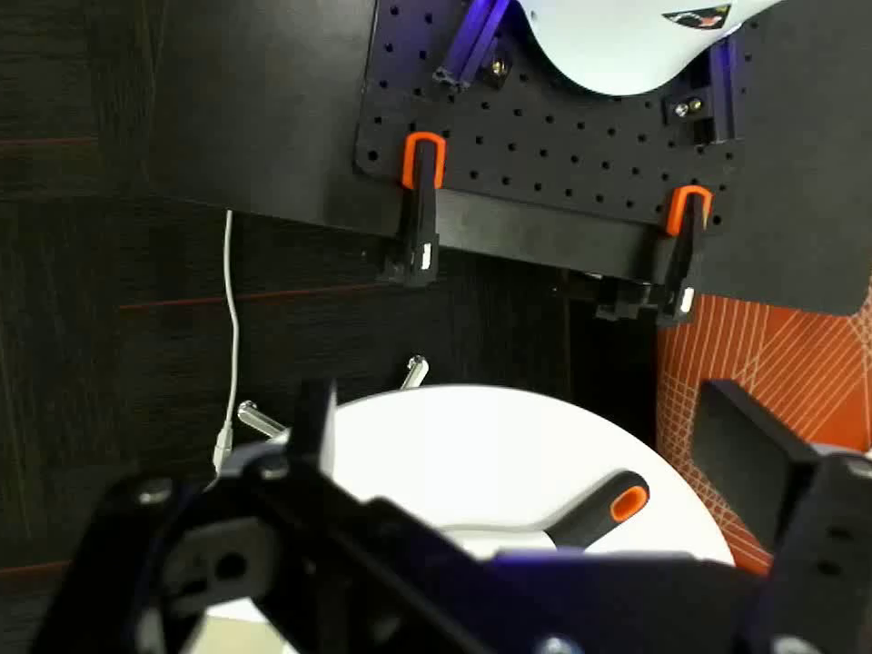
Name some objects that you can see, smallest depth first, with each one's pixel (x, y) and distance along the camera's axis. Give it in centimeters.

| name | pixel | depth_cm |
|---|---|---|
| orange and black clamp | [415, 264] | 44.0 |
| black perforated board | [541, 138] | 46.6 |
| orange and black clamp | [689, 214] | 48.1 |
| black and orange knife | [619, 496] | 57.4 |
| orange and black clamp | [620, 496] | 57.4 |

